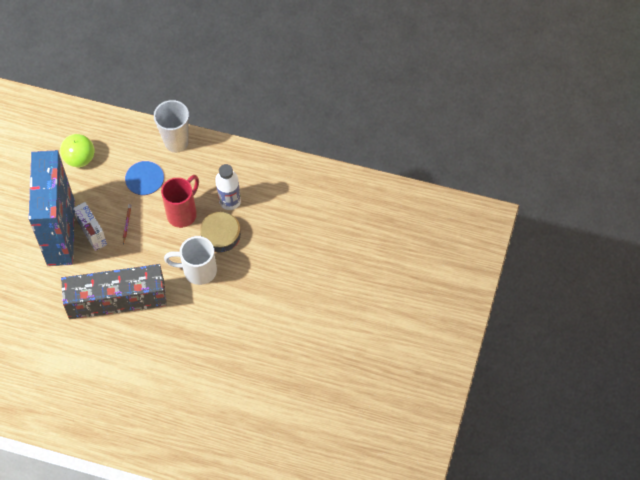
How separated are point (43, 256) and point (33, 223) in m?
0.147

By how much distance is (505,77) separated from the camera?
13.880 feet

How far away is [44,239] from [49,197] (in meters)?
0.105

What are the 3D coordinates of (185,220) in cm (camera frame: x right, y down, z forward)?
(-28.9, -4.2, 331.6)

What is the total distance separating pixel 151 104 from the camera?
4.214 metres

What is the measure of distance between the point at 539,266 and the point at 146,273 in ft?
3.913

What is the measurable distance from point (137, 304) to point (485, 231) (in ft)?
2.488

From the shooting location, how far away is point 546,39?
4.286 metres

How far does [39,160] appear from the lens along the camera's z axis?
3.179 metres

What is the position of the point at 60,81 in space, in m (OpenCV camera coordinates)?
(-0.715, -0.437, 4.255)

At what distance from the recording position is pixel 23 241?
3.333m

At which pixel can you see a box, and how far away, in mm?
(90,226), 3272 mm

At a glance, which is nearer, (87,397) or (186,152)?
(87,397)

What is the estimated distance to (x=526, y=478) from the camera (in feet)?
12.139

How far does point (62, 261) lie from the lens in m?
3.287

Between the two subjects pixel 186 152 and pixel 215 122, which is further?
pixel 215 122

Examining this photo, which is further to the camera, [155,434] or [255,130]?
[255,130]

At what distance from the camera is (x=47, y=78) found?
426.1 centimetres
